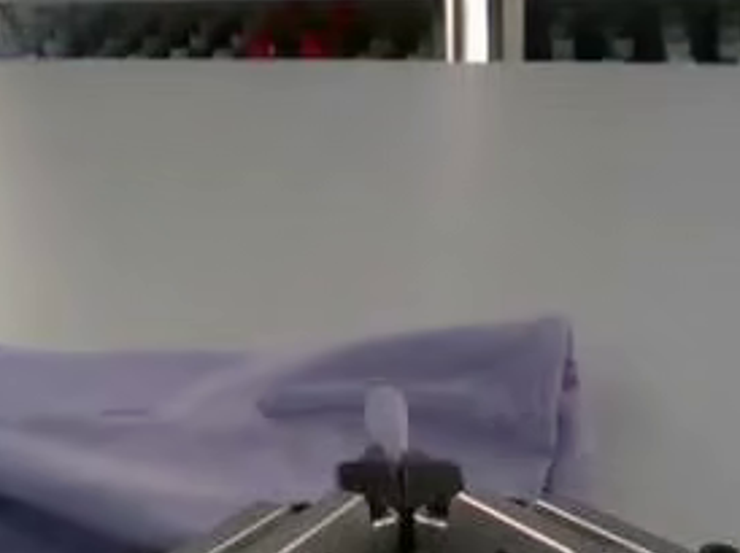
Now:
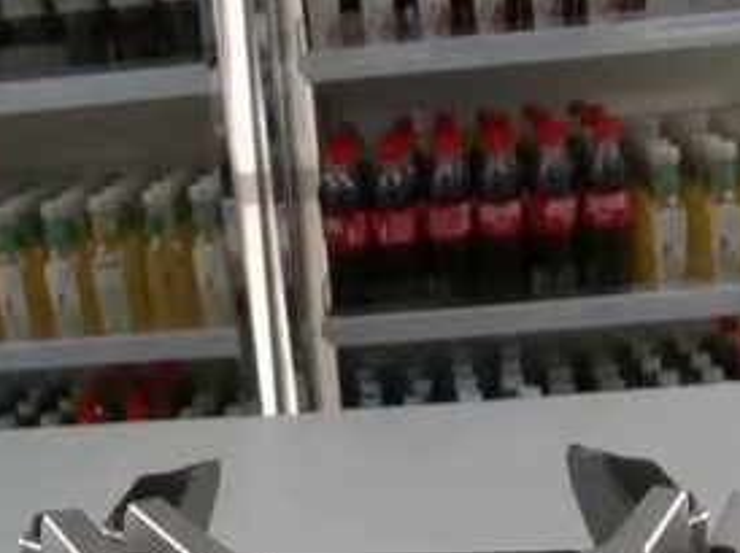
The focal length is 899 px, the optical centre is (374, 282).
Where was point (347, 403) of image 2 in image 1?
[537, 57]
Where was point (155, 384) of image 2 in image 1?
[330, 25]
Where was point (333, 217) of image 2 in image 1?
out of view
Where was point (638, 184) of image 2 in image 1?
out of view
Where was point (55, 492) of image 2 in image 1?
[246, 131]
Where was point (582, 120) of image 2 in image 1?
out of view
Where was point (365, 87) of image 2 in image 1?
out of view
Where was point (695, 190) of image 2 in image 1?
out of view
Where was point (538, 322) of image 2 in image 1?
out of view
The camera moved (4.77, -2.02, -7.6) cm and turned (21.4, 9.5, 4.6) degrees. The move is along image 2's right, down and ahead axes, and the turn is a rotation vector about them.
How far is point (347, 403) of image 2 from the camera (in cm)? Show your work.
In image 1: (537, 57)
Lens distortion: small
Without the rotation = (537, 57) rotated by (-21.4, -9.5, -4.6) degrees = (378, 393)
Disparity in x = 378 − 347 = 31 px
Pixels from centre = 378 − 374 = 4 px
Depth = (focal length × move right − pixels from centre × move ahead) ÷ disparity = (899 × 4.77 − 4 × (-7.6)) ÷ 31 = (4288.23 − (-30.4)) ÷ 31 = 4318.63 ÷ 31 = 139.3 cm
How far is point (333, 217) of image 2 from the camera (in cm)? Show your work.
In image 1: out of view, so can't triangulate
Depth by eye ≈ 121.1 cm
